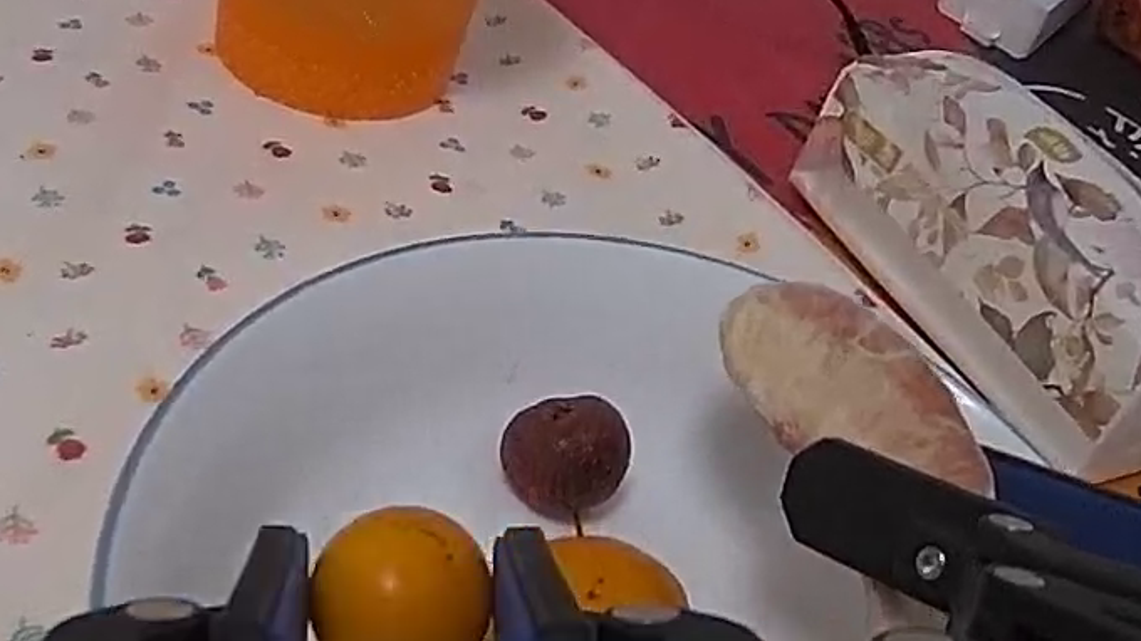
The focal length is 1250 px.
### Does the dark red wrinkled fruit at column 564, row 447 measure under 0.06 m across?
yes

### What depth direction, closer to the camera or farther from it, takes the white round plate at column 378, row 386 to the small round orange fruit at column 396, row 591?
closer

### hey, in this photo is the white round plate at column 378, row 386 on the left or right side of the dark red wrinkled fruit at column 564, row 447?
left

